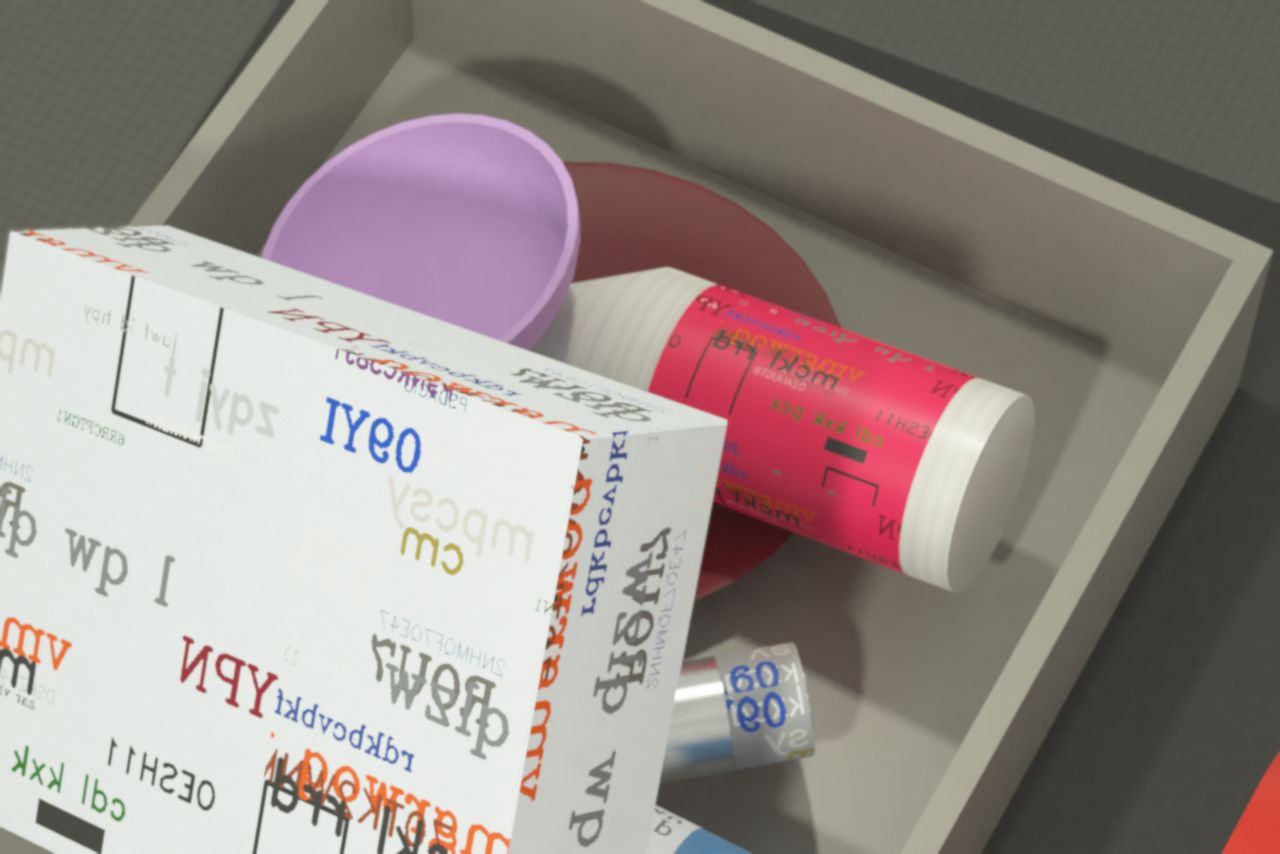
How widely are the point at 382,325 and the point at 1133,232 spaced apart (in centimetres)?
27.1

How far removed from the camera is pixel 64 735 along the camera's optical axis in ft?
3.412

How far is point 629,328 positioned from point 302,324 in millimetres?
171

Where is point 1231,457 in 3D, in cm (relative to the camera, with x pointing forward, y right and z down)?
(121.0, 18.2, 0.9)

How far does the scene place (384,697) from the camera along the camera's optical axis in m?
0.969

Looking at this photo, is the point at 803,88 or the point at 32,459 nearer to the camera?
the point at 32,459

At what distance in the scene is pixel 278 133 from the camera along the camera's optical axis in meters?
1.214

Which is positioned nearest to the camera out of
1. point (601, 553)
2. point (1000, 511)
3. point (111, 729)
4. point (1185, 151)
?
point (601, 553)

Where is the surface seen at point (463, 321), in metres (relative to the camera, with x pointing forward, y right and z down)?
(1.163, -0.052, -0.031)

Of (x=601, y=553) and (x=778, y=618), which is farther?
(x=778, y=618)

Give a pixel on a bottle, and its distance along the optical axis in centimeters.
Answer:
(815, 419), 112.0 centimeters

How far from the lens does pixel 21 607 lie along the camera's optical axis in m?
1.047

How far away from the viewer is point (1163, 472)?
3.765 feet

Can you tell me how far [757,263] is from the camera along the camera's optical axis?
1223 millimetres

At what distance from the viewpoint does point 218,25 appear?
2.411 meters

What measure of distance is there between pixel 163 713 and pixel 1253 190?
4.723ft

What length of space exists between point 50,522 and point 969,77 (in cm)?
142.3

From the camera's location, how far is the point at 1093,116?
238.1 centimetres
